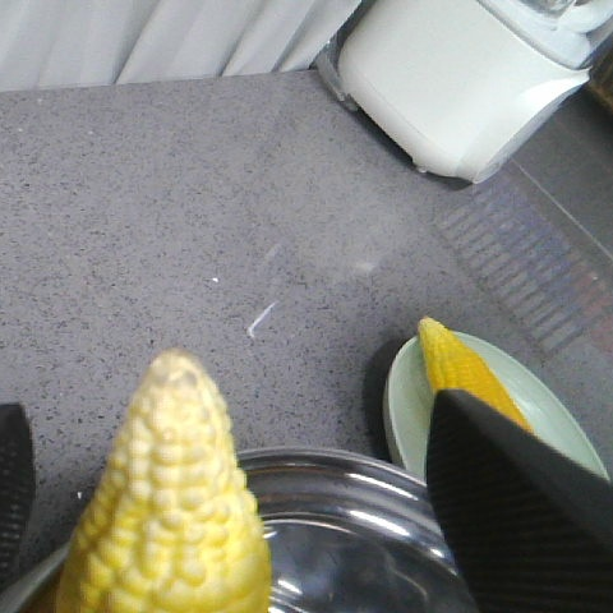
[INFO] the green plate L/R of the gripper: right
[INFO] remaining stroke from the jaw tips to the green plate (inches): 10.2
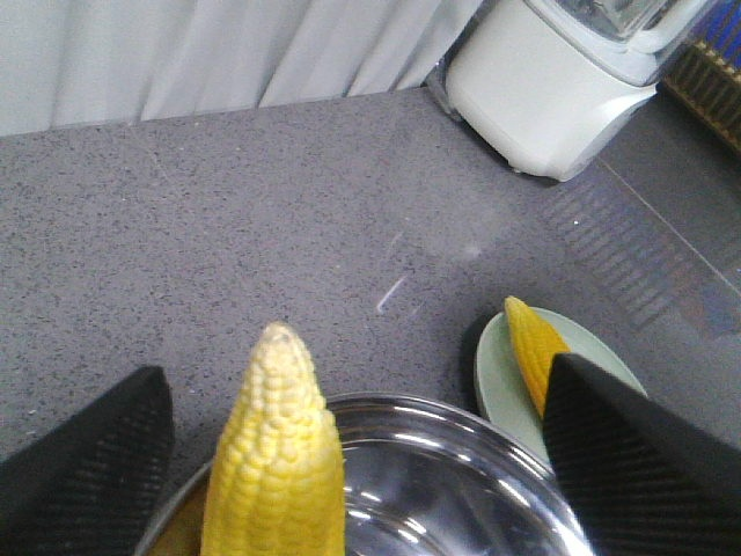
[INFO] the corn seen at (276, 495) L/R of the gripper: left
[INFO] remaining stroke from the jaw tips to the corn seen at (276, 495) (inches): 0.8
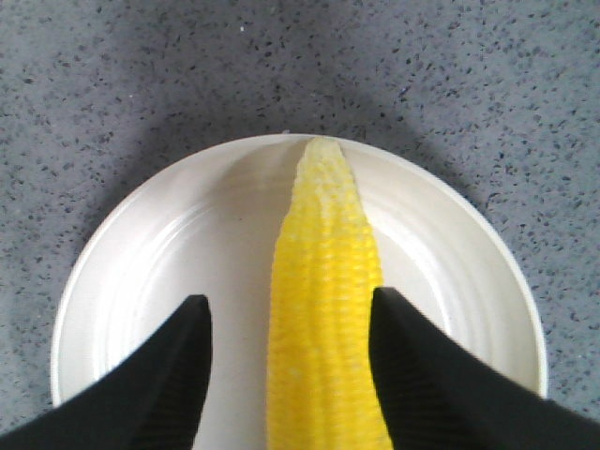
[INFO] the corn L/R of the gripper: right
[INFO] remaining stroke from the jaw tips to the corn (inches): 1.0
